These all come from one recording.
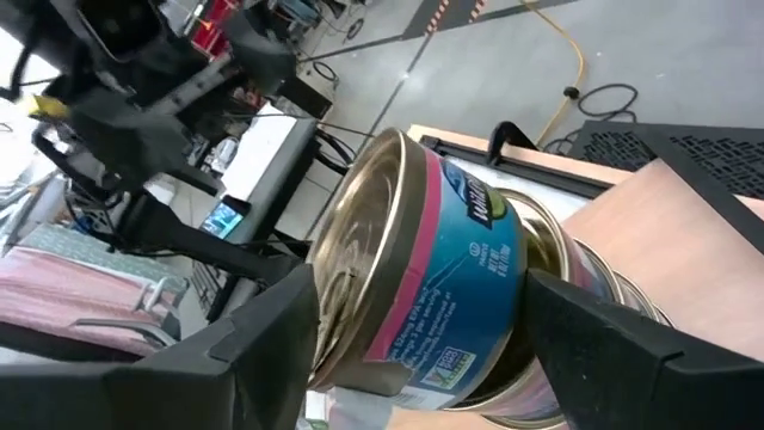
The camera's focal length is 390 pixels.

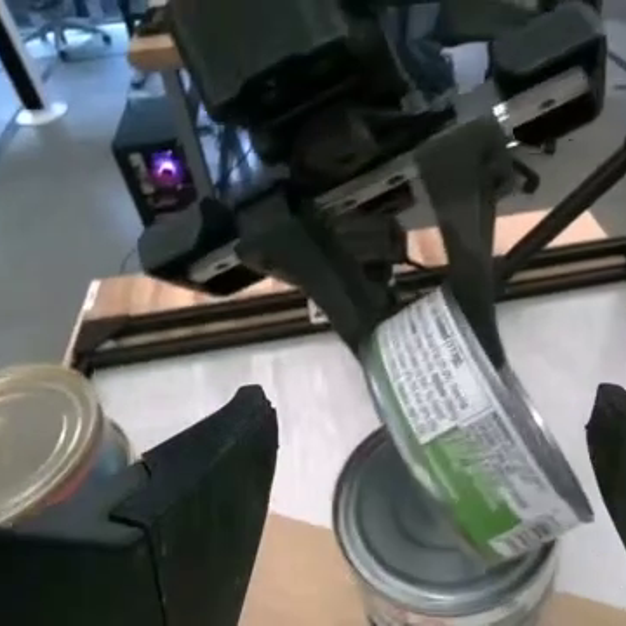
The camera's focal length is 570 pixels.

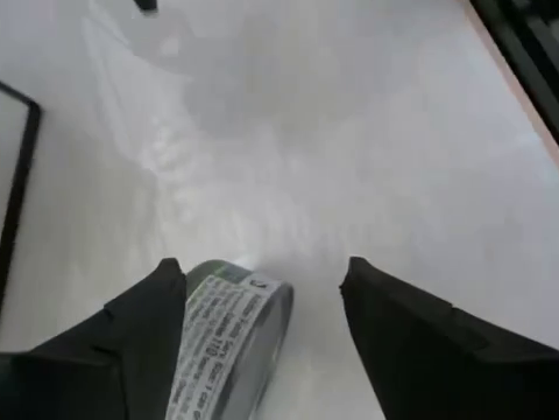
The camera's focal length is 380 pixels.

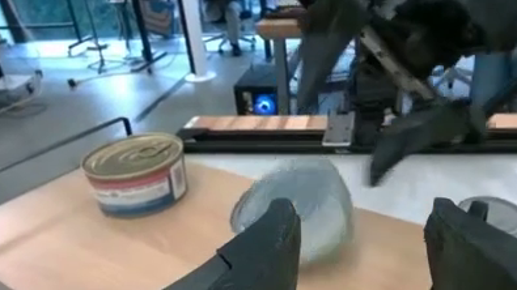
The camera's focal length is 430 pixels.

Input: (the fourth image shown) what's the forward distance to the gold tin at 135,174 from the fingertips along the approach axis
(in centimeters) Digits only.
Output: 22.1
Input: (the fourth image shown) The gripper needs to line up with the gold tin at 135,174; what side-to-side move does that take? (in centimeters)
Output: 16.4 to the left
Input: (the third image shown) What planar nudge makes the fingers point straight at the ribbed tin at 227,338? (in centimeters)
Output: 1.0 to the left / 3.3 down
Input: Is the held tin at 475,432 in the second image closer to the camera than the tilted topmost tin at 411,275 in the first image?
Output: no
